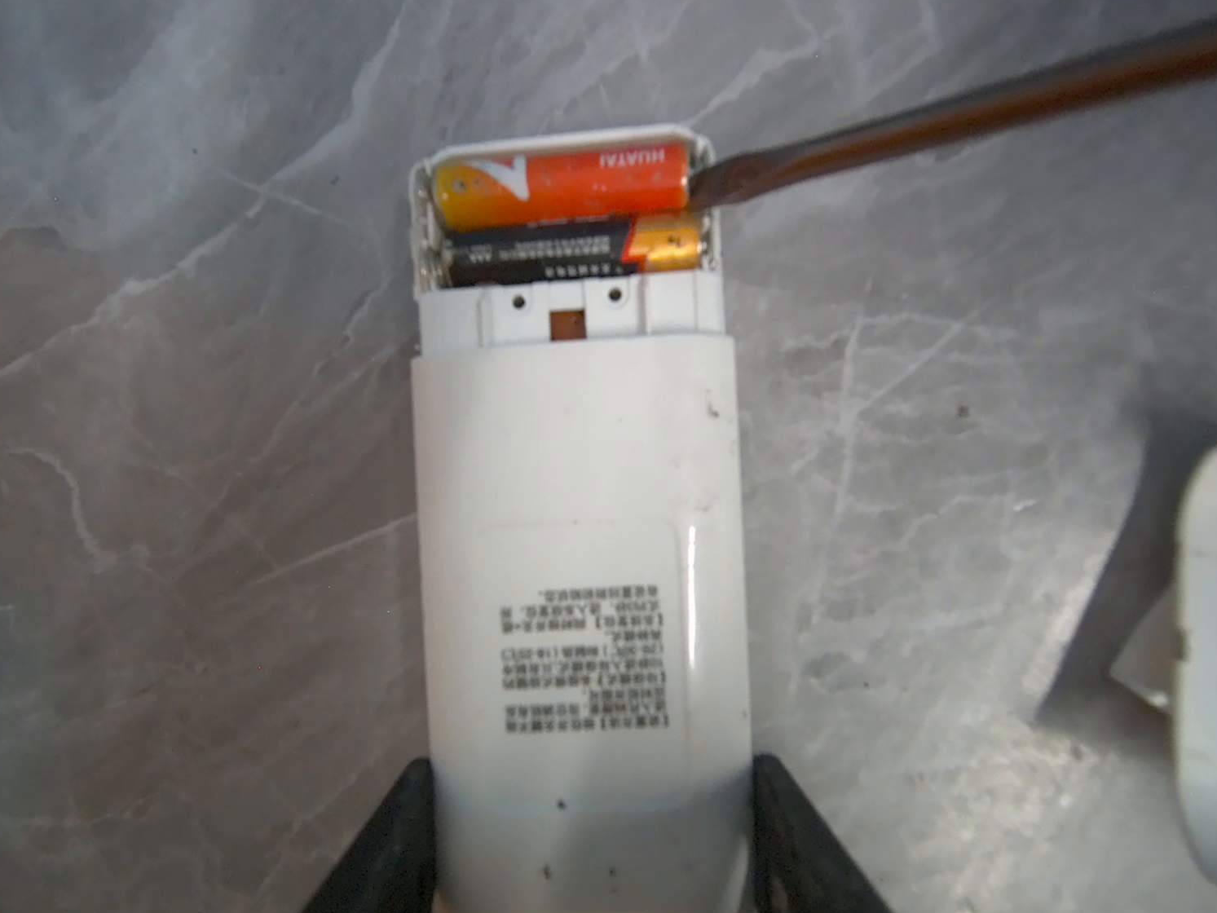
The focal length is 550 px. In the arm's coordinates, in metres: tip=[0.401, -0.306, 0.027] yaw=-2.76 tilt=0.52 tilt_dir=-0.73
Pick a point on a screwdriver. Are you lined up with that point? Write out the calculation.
Screwdriver: at (1019, 90)
Spot straight below the gripper: (591, 793)
Error right in the picture ~ 0.069 m
Error up in the picture ~ 0.109 m
Picture right, in the arm's axes = (cos(yaw), sin(yaw)) = (cos(-2.76), sin(-2.76)) = (-0.928, -0.372)
Picture up, in the arm's axes = (-sin(yaw), cos(yaw)) = (0.372, -0.928)
Move = error right * picture right + error up * picture up = 0.069 * (-0.928, -0.372) + 0.109 * (0.372, -0.928) = (-0.023, -0.127) m
New position = tip + move = (0.401, -0.306) + (-0.023, -0.127) = (0.378, -0.433) m
Distance to move = sqrt((-0.023)**2 + (-0.127)**2) = 0.129 m
Lined up (within 0.02 m)? 0.129 >= 0.02, so no
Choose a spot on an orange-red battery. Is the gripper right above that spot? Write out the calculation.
Orange-red battery: at (561, 187)
Spot straight below the gripper: (591, 793)
Error right in the picture ~ -0.004 m
Error up in the picture ~ 0.095 m
Picture right, in the arm's axes = (cos(yaw), sin(yaw)) = (cos(-2.76), sin(-2.76)) = (-0.928, -0.372)
Picture up, in the arm's axes = (-sin(yaw), cos(yaw)) = (0.372, -0.928)
Move = error right * picture right + error up * picture up = -0.004 * (-0.928, -0.372) + 0.095 * (0.372, -0.928) = (0.039, -0.087) m
New position = tip + move = (0.401, -0.306) + (0.039, -0.087) = (0.440, -0.393) m
Distance to move = sqrt(0.039**2 + (-0.087)**2) = 0.095 m
Lined up (within 0.02 m)? 0.095 >= 0.02, so no
